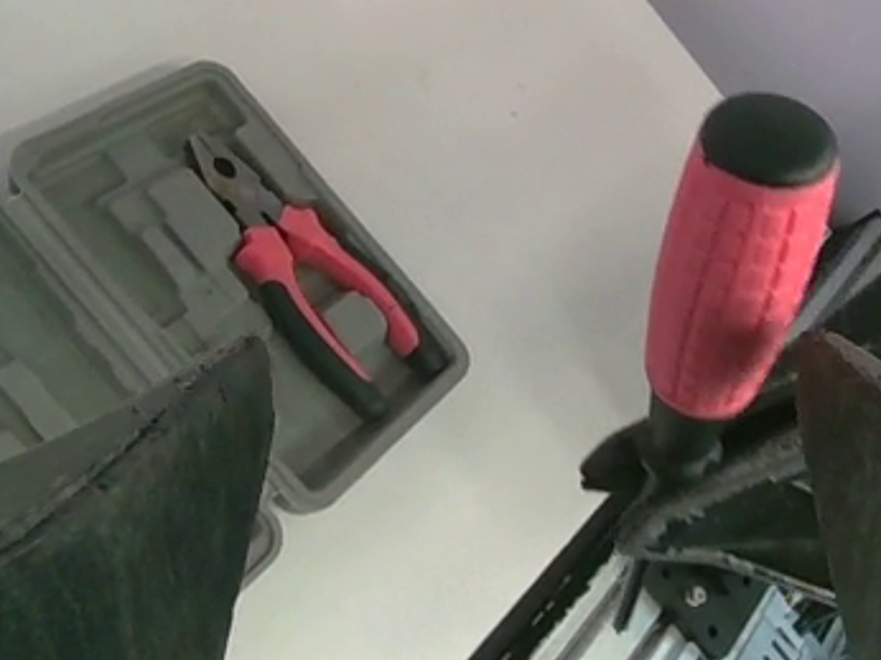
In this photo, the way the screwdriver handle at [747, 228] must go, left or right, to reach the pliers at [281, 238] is left.
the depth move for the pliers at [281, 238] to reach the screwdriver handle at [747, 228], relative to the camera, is closer
